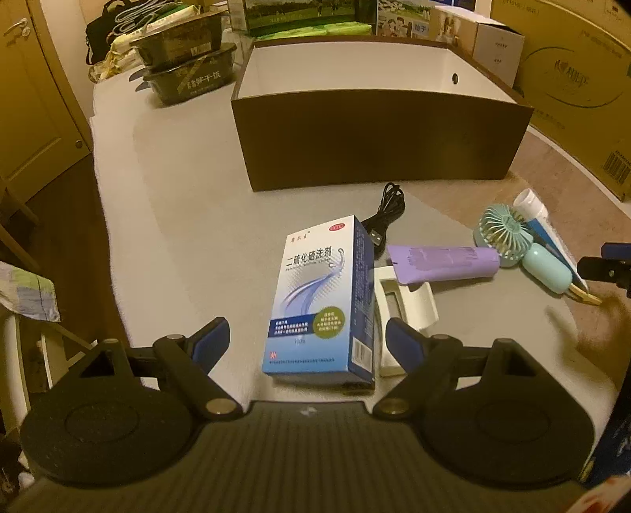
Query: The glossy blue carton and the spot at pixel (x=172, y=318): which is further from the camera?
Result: The spot at pixel (x=172, y=318) is the farther one.
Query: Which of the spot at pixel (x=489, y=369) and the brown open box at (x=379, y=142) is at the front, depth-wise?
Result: It looks like the spot at pixel (x=489, y=369) is nearer.
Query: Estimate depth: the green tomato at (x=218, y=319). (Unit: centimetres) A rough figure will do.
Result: I can't find the green tomato in this picture.
